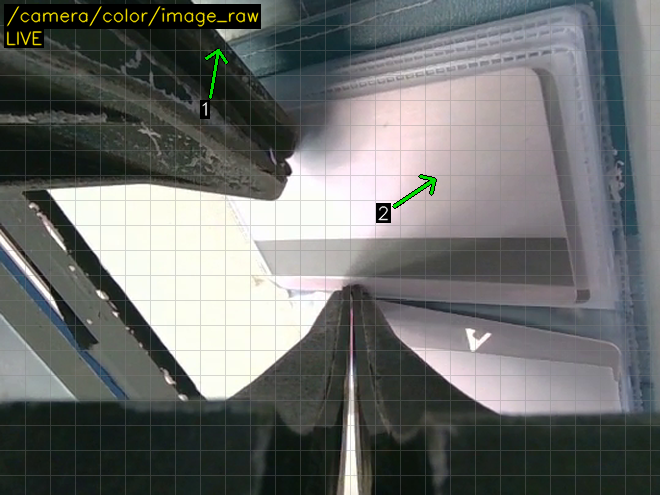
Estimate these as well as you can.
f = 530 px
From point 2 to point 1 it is 49 millimeters.
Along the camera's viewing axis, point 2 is 109 millimeters out.
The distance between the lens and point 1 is 97 millimeters.
